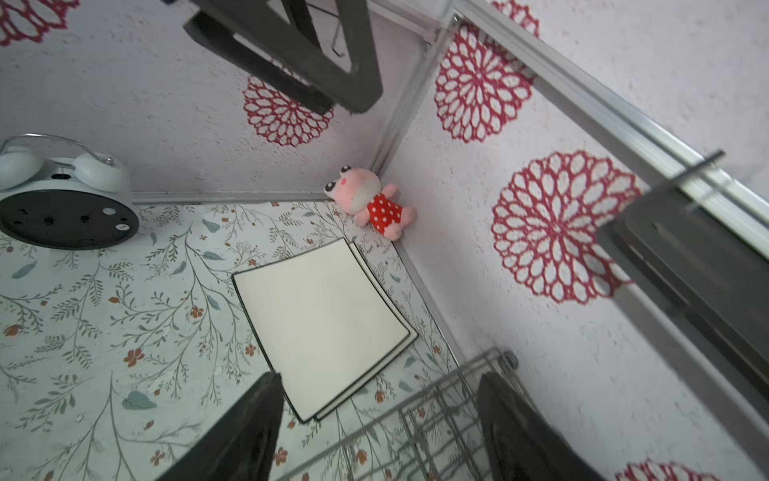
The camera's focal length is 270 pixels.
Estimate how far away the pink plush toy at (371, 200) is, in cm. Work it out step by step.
Real span ≈ 18.4 cm
Edges: (340, 171), (401, 229)
Span in the image = √((401 − 340)² + (229 − 171)²) = 84 px
Depth = focal length × real span / span in the image = 270 × 18.4 / 84 = 59.1 cm
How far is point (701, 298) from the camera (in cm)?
20.7
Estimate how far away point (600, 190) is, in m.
0.36
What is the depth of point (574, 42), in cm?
36.2
